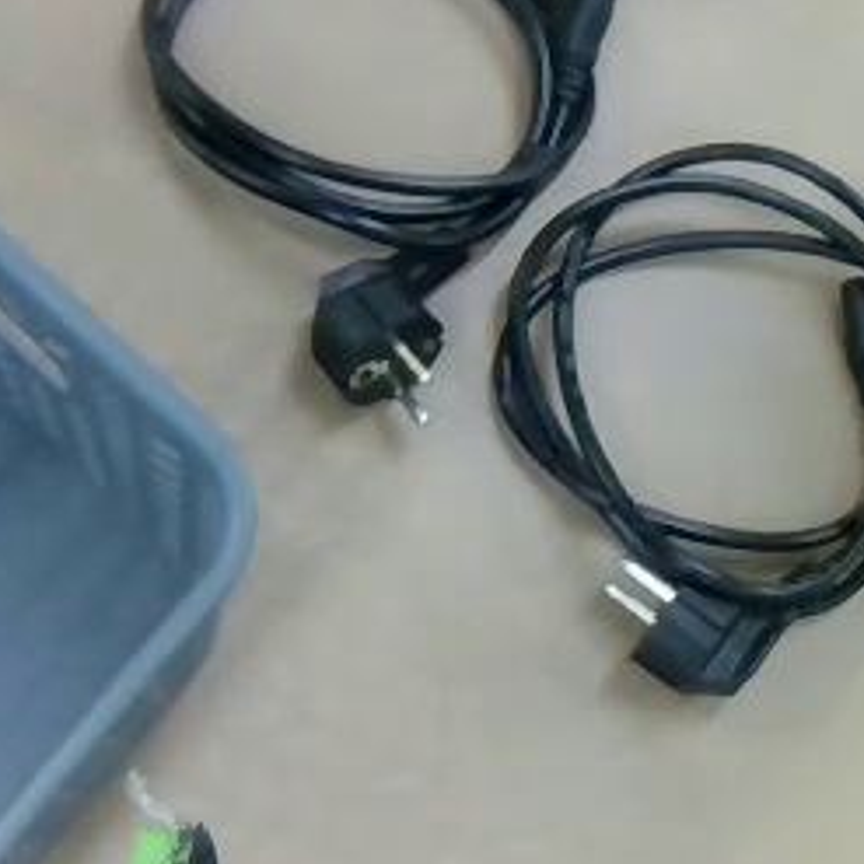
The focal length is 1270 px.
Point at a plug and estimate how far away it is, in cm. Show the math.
Pixel: (708, 641)
Edge pixels: (665, 682), (701, 591)
Size in pixels = √((701 - 665)² + (682 - 591)²) = 98 px
Physical size ≈ 2.9 cm
Distance = focal length × physical size / size in pixels = 1270 × 2.9 / 98 = 37.6 cm
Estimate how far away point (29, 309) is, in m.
0.262
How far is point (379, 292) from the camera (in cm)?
37.7
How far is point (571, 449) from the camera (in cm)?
39.9
